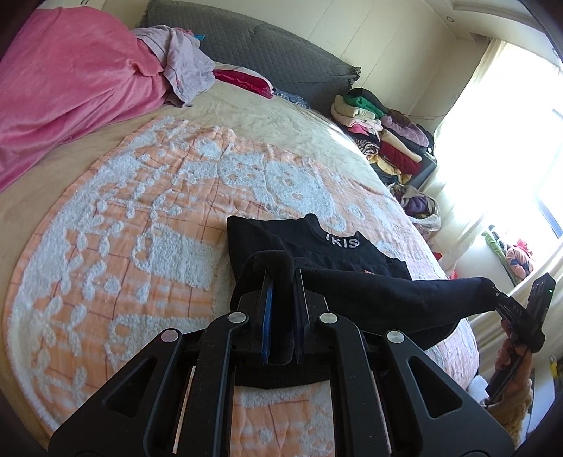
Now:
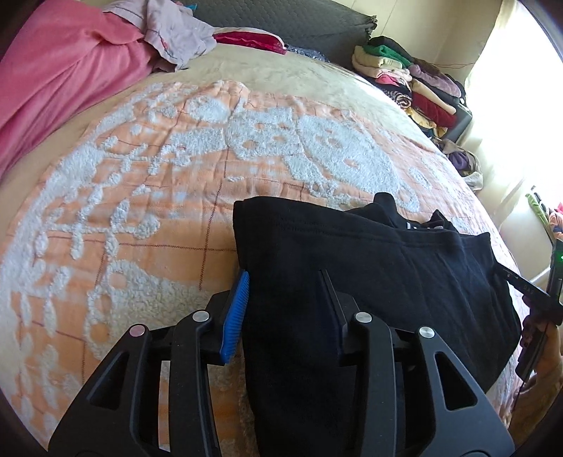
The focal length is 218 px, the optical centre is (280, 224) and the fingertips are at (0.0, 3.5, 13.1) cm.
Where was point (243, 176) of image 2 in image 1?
[227, 194]
